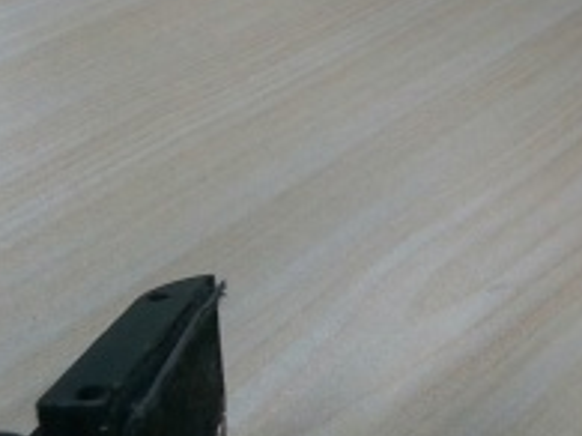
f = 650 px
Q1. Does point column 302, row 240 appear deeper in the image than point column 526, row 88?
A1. No

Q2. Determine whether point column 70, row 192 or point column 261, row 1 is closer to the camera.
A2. The closer one is point column 70, row 192.

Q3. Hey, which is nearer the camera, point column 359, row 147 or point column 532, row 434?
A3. point column 532, row 434

